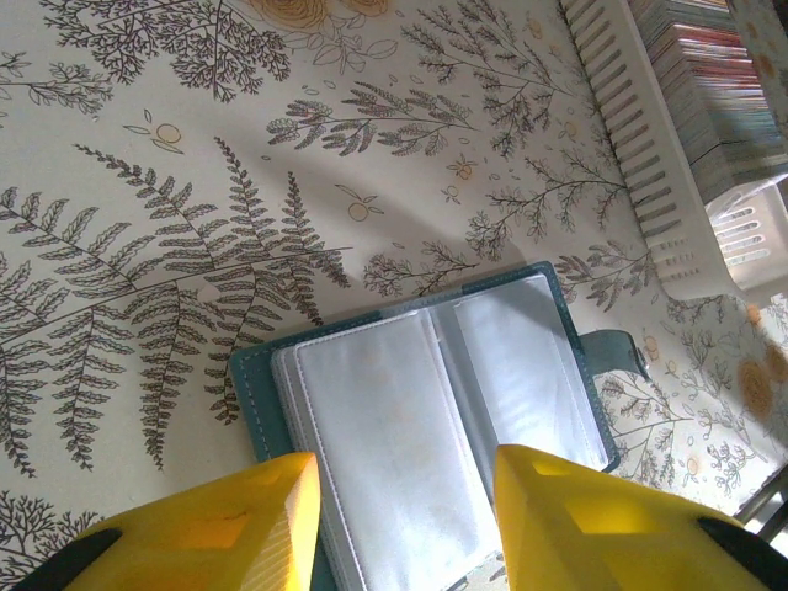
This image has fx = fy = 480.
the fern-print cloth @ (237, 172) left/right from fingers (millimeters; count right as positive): -61
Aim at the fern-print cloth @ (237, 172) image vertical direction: up
